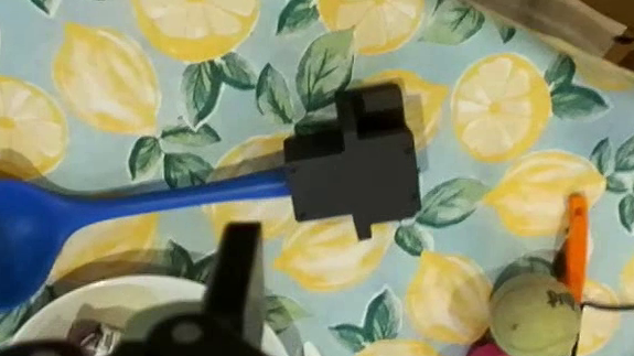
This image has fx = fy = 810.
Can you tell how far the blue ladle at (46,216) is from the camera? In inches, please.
Approximately 21.3 in.
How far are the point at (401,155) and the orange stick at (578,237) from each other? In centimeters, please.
17.4 cm
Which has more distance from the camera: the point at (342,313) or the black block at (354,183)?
The farther one is the point at (342,313).
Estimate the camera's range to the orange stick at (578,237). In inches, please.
23.9 in or so.
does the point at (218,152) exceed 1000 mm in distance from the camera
nope
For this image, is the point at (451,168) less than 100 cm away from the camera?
yep
